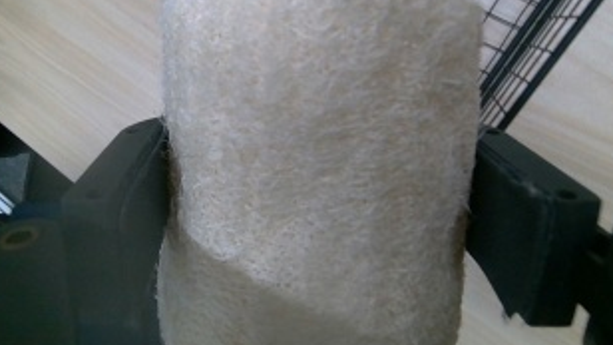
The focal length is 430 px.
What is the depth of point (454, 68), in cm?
7.1
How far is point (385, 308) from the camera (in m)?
0.076
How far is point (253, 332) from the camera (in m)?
0.078
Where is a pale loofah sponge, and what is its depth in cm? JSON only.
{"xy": [323, 52], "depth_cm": 6.7}
